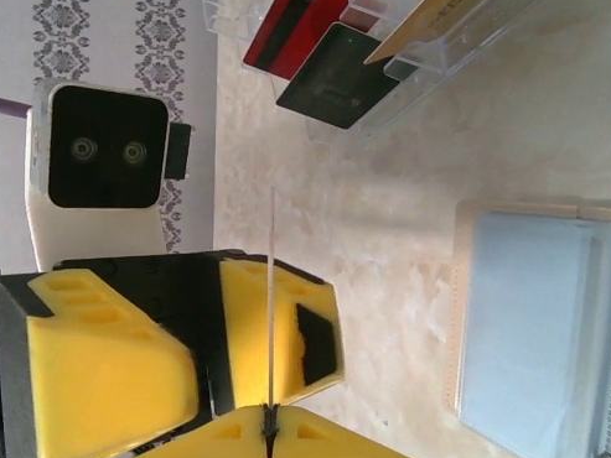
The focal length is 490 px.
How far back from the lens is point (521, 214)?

20.9 centimetres or so.

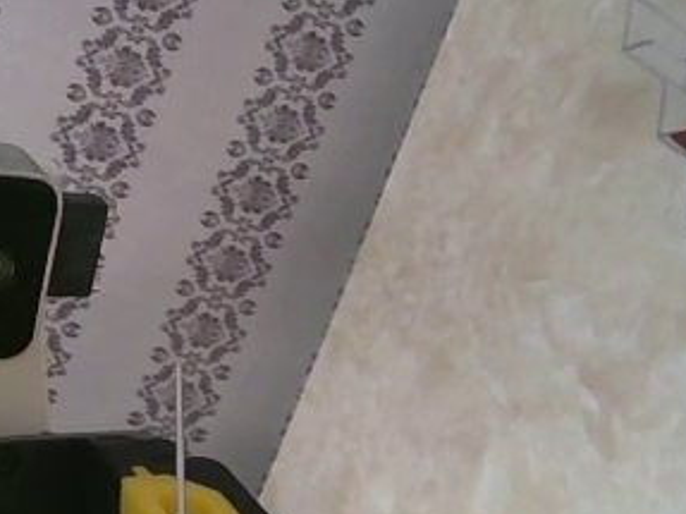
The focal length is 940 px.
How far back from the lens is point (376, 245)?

69.6 centimetres or so.

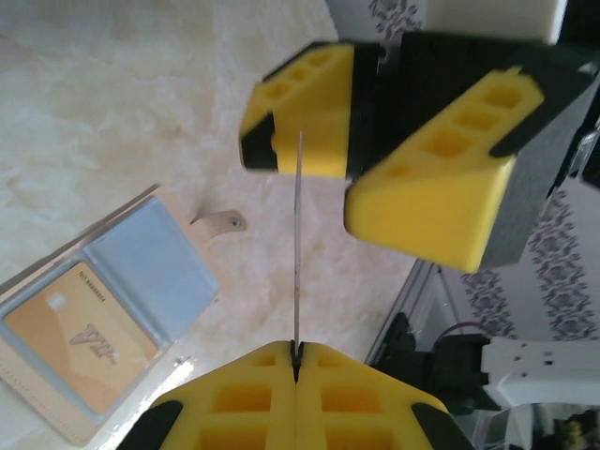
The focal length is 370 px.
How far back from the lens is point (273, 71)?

15.0 centimetres or so.

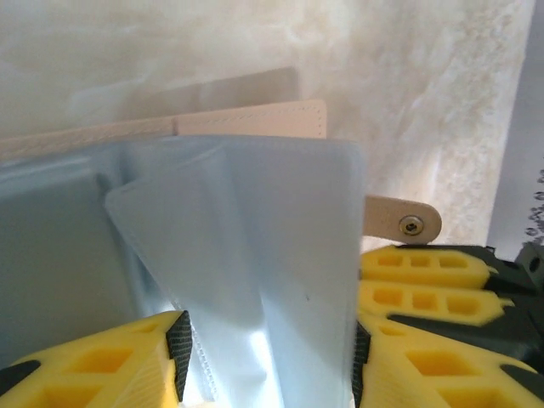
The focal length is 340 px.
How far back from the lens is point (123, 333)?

7.5 centimetres or so.

